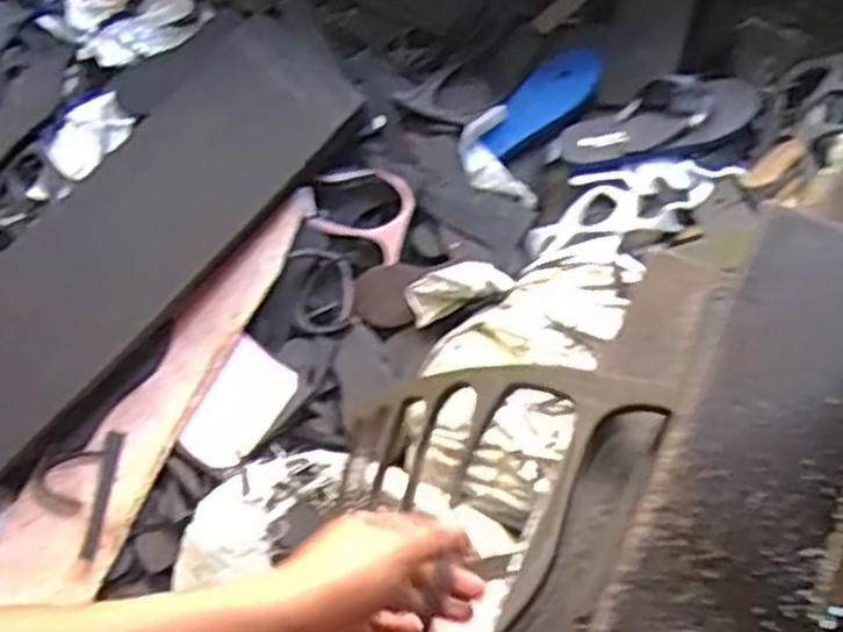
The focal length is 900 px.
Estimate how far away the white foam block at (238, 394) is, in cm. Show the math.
Edges: (272, 357), (201, 464)
Actual span ~ 18.4 cm
Span in the image = sqrt((272 - 201)**2 + (464 - 357)**2) = 128 px
Depth = focal length * actual span / span in the image = 900 * 18.4 / 128 = 129.4 cm
